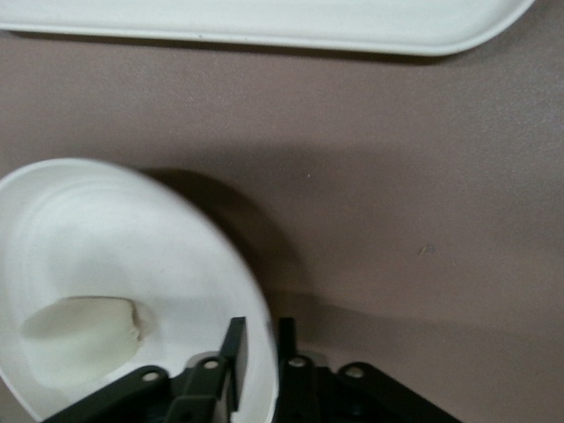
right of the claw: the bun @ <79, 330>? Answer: no
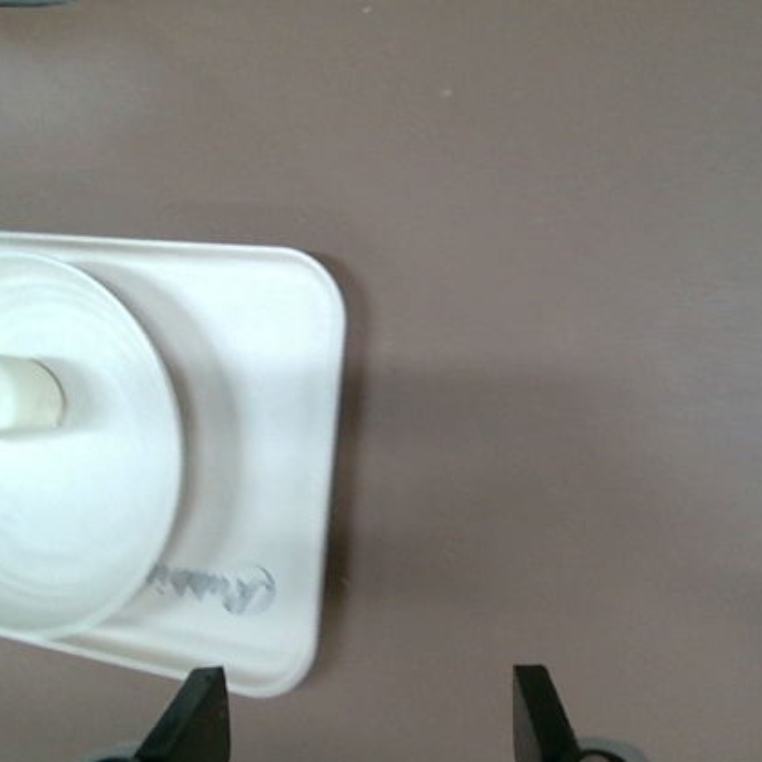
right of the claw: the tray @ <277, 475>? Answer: no
